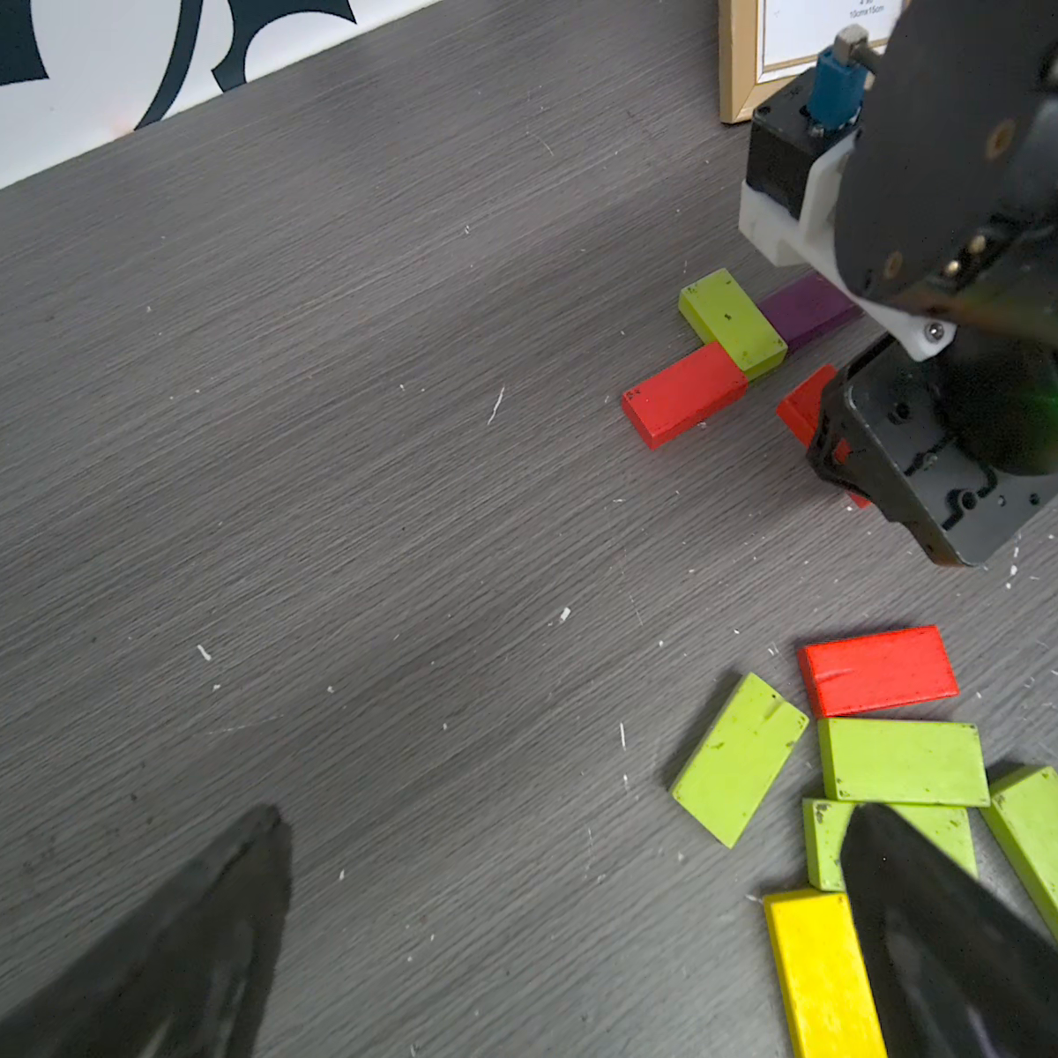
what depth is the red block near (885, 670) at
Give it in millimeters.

251

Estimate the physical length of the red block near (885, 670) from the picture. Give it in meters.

0.061

